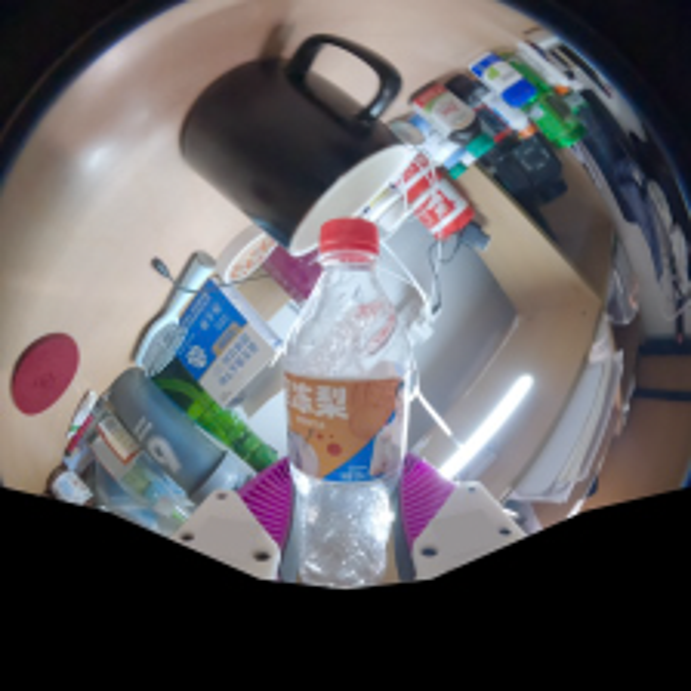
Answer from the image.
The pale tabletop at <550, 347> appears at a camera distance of 40.5 cm.
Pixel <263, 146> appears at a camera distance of 9.1 cm.
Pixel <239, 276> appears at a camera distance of 36.4 cm.
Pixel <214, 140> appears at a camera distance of 9.4 cm.
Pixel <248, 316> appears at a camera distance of 33.1 cm.
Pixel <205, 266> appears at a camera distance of 23.7 cm.
